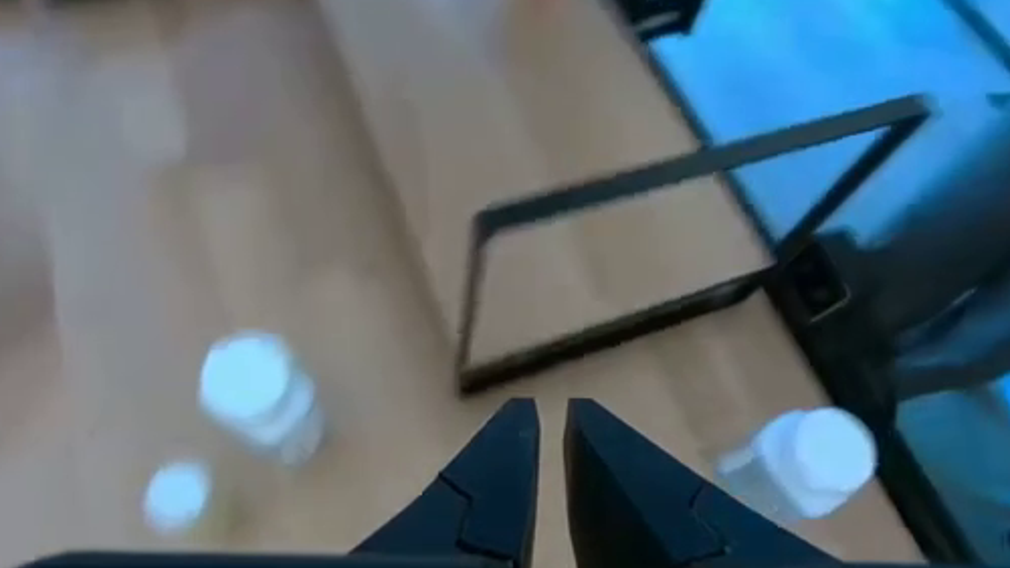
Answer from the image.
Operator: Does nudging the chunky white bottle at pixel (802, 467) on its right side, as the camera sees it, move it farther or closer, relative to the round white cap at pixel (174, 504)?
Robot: closer
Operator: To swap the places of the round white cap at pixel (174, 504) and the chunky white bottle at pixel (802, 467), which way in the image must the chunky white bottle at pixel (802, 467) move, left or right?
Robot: left
